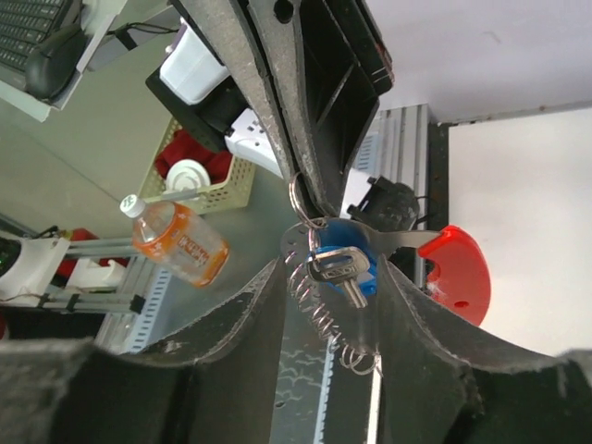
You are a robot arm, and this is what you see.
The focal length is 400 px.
The basket appears at a camera distance of 29.2 in.
The bottle is roughly 3.7 in across.
A ruler laid along the bottle would read about 7.5 in.
From the lens, the bottle is about 23.5 in away.
